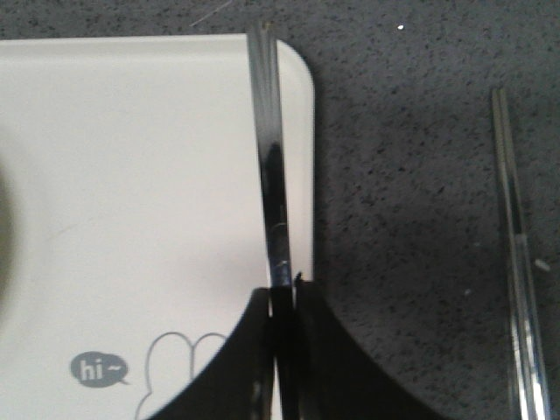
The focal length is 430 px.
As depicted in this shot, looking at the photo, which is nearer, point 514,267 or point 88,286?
point 514,267

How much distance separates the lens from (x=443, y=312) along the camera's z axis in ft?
0.69

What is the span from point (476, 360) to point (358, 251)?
0.07m

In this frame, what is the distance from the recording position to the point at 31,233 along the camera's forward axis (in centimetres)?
24.1

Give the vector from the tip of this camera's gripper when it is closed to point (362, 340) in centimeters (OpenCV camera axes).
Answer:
(3.9, 3.8, 9.7)

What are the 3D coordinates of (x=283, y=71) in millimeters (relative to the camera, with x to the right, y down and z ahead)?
(4, -69, 231)

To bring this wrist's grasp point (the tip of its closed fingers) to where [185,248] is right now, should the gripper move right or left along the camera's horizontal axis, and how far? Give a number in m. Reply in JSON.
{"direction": "left", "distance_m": 0.052}

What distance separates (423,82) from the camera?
0.746ft

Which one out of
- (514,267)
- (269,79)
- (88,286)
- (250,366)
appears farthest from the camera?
(88,286)

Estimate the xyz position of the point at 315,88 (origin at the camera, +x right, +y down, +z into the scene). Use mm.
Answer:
(21, -60, 234)

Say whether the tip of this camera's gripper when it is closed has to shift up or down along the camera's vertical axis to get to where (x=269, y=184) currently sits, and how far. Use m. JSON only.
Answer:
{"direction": "up", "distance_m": 0.035}

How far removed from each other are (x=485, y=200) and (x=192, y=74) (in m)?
0.17

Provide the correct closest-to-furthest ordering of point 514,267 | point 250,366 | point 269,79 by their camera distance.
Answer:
point 250,366, point 269,79, point 514,267

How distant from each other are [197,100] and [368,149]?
0.320ft

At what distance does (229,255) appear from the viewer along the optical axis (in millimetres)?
227

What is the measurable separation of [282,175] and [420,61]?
16.7cm

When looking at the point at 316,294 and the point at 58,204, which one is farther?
the point at 58,204

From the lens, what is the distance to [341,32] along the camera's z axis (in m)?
0.24

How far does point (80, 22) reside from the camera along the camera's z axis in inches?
9.97

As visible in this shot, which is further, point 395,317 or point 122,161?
point 122,161

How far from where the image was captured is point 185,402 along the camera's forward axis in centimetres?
6.6

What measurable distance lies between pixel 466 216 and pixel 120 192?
183mm

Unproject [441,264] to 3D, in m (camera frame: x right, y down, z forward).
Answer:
(0.081, 0.032, 0.214)

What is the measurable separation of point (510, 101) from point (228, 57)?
14.8cm

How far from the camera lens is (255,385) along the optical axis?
70 millimetres

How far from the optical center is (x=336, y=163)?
8.95 inches

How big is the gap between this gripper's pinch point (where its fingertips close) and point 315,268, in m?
0.11
